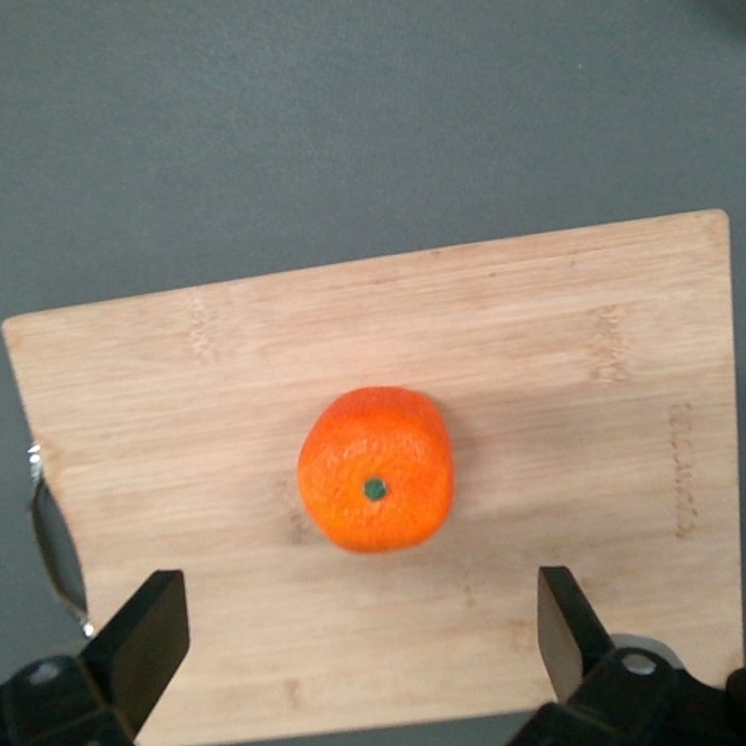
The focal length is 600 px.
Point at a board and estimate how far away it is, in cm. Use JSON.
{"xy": [569, 350], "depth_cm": 27.4}
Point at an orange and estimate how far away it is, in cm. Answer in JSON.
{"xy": [375, 459], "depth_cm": 22.9}
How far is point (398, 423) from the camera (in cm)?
23.5
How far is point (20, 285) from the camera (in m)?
0.285
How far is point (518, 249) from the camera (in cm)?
26.6
